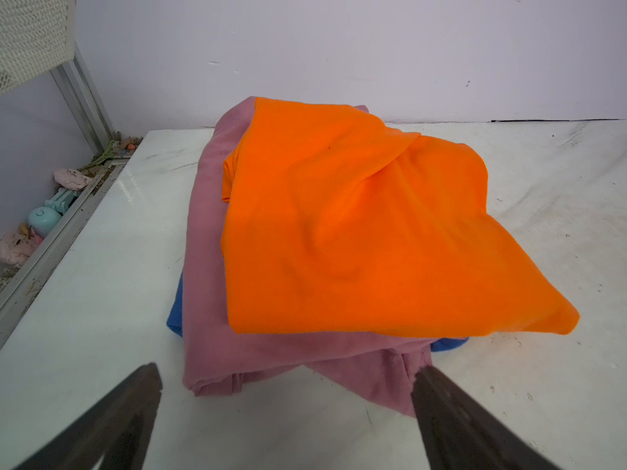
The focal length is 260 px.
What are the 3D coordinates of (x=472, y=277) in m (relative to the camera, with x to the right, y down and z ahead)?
(0.081, 0.020, 0.144)

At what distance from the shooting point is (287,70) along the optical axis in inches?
14.11

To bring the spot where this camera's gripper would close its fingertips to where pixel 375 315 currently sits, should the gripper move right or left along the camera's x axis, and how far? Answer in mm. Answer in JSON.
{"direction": "right", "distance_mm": 37}

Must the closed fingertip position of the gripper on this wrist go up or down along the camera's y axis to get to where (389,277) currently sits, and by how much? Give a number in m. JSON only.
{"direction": "up", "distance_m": 0.030}

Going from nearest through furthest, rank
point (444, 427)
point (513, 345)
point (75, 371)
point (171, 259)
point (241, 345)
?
point (444, 427), point (241, 345), point (75, 371), point (513, 345), point (171, 259)

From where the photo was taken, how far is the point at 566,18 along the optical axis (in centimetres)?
35.4

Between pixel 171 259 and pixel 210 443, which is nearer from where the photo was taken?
pixel 210 443

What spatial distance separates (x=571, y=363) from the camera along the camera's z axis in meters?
0.193

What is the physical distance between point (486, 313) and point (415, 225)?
0.178 feet

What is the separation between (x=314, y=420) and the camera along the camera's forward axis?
0.516ft

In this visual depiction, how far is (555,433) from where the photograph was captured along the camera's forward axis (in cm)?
16.5

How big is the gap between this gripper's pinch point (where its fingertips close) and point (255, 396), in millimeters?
85

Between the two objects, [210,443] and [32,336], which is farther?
[32,336]

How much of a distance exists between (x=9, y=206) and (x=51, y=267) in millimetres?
104

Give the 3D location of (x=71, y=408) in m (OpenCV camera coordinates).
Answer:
(-0.148, 0.100, 0.149)

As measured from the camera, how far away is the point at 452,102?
41.0cm

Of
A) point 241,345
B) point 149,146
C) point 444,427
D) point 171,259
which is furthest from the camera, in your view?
point 149,146

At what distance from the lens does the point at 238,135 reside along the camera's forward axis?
23.1cm

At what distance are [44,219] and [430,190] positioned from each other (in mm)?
393

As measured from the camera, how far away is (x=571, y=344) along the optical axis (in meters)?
0.202

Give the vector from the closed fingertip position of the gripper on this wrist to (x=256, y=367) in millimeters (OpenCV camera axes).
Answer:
(-22, 16, 43)

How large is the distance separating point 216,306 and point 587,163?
475 millimetres

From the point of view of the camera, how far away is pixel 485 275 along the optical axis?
14.8 cm

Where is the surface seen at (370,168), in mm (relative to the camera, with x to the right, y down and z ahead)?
(35, -39, 169)

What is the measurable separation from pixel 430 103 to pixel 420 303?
369mm

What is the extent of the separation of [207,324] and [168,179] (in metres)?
0.227

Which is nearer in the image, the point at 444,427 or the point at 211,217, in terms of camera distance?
the point at 444,427
